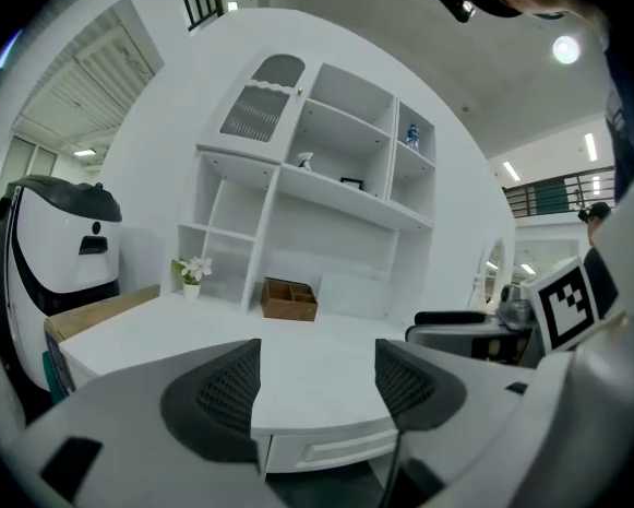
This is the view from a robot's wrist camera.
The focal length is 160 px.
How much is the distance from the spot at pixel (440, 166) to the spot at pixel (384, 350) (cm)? About 97.3 centimeters.
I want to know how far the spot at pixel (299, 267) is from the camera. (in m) About 0.797 meters.
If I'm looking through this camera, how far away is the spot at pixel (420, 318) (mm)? About 196 millimeters.
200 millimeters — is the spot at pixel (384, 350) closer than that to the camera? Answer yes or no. Yes.
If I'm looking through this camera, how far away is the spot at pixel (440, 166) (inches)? About 26.5 inches.
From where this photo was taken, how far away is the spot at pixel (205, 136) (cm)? About 41.4 centimeters.
